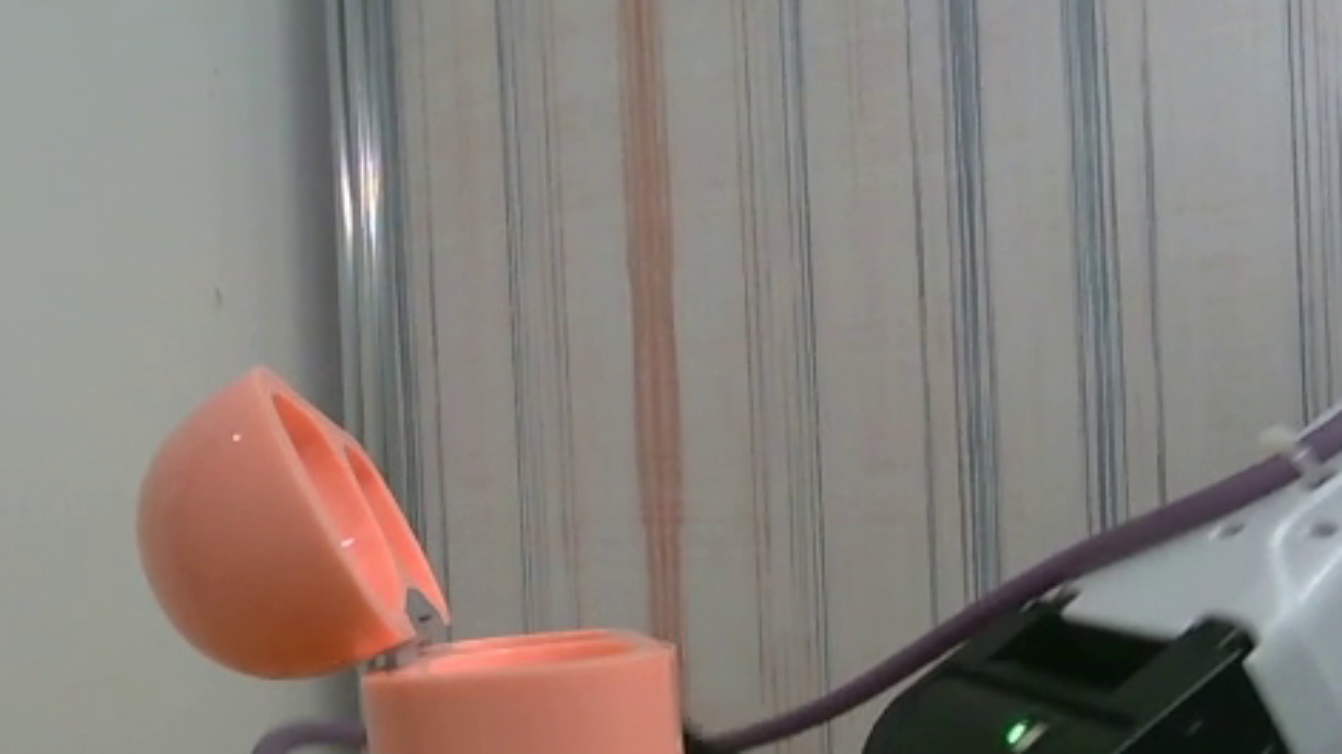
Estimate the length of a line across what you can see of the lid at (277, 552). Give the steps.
Actual size ≈ 1.9 cm
Endpoints: (196, 410), (343, 667)
Size in pixels = sqrt((343 - 196)^2 + (667 - 410)^2) = 296 px
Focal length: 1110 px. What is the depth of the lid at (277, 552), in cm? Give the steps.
Distance from the camera = focal length * actual size / size in pixels = 1110 * 1.9 / 296 = 7.1 cm
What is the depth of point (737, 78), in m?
0.793
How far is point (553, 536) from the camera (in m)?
0.877
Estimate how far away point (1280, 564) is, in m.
0.231
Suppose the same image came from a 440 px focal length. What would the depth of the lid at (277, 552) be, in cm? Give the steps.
Distance from the camera = focal length * actual size / size in pixels = 440 * 1.9 / 296 = 2.8 cm
